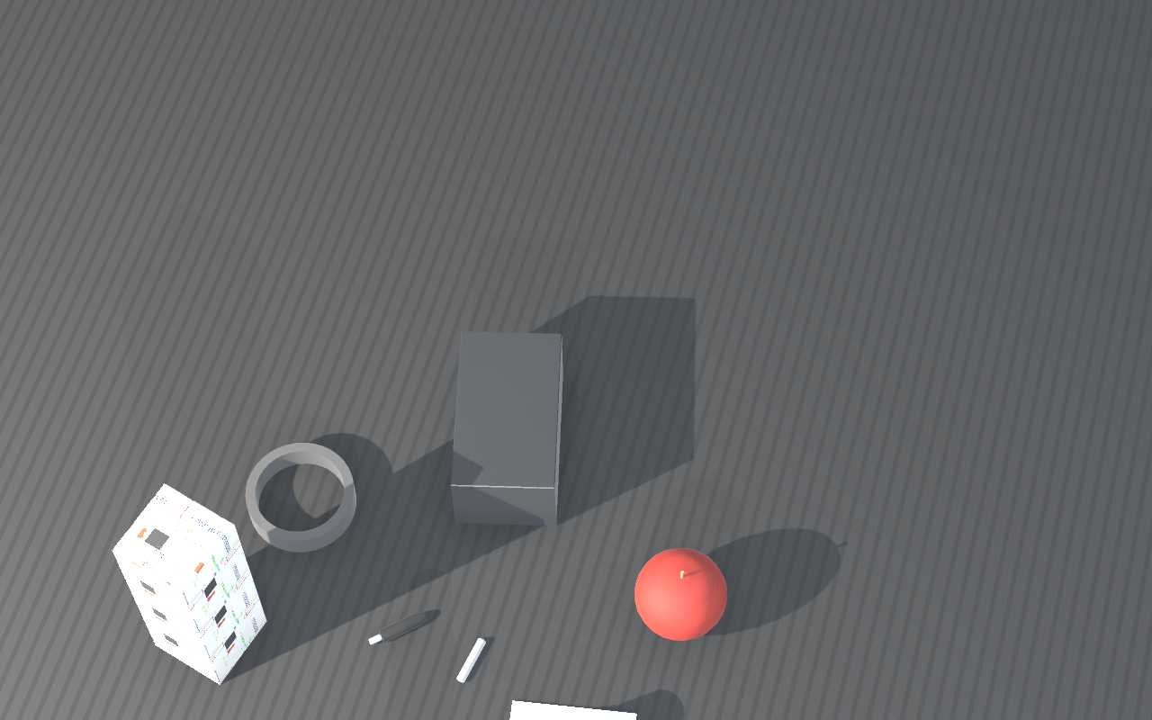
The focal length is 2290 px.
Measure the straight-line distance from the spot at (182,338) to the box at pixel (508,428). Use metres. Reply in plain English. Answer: It's about 0.33 metres.
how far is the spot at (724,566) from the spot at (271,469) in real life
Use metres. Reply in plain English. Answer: Roughly 0.40 metres.
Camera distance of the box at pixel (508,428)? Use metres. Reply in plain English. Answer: 1.92 metres or so.
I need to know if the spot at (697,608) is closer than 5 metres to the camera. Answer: Yes
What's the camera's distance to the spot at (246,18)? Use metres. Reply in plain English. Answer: Somewhere near 2.23 metres.
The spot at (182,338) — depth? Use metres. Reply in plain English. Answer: 2.05 metres from the camera.
